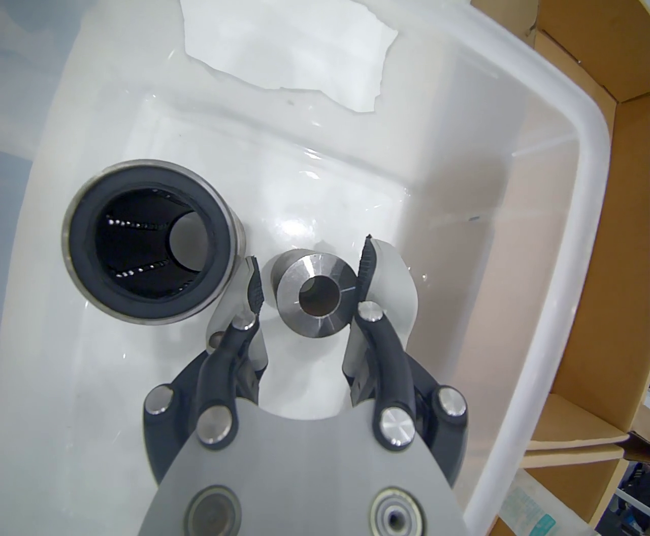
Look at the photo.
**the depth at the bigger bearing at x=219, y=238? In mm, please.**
78 mm

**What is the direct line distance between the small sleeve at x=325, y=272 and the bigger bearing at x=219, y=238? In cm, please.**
4.6 cm

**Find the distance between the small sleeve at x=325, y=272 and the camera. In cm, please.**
10.5 cm

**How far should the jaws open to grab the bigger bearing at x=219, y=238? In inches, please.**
2.0 in

